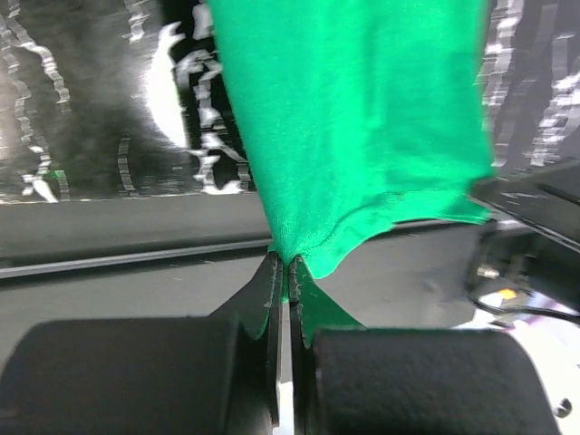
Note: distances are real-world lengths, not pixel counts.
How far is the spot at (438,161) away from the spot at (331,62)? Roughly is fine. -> Roughly 4 inches in a straight line.
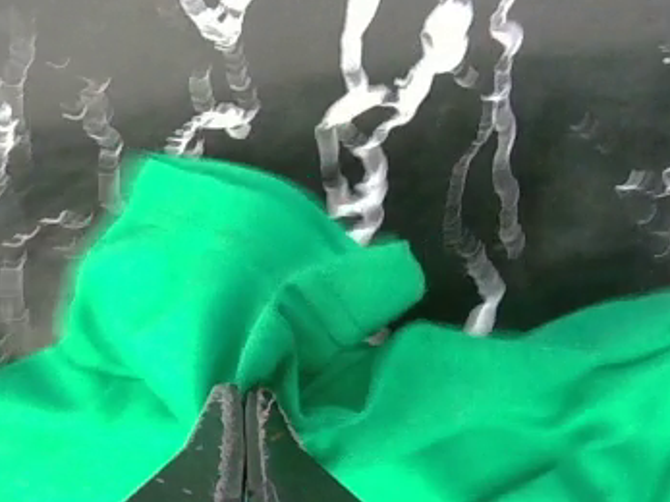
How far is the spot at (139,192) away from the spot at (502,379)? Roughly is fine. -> Roughly 5 inches in a straight line.
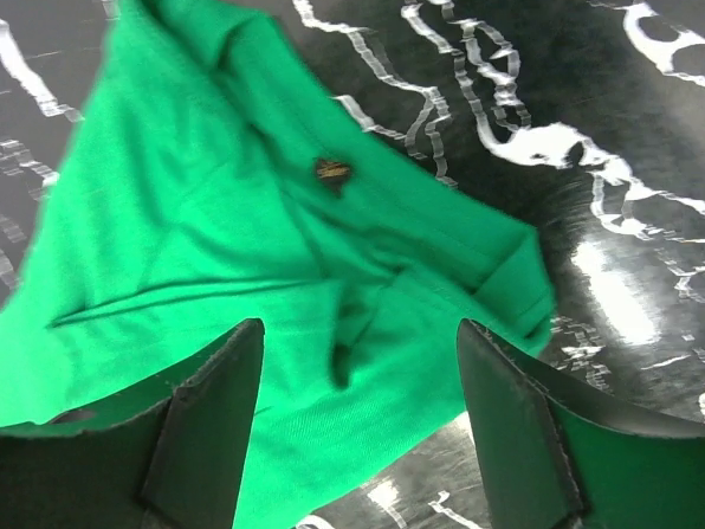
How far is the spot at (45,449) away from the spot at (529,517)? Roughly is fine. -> Roughly 3 inches in a straight line.
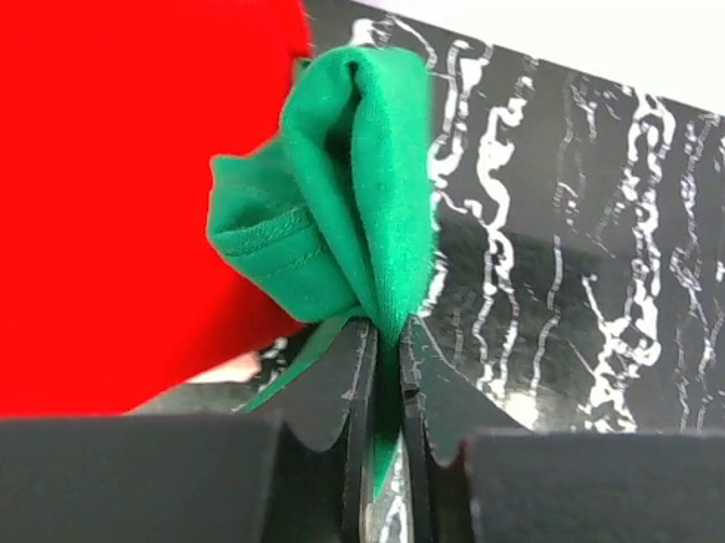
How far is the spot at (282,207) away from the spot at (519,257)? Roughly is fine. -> Roughly 12 inches in a straight line.
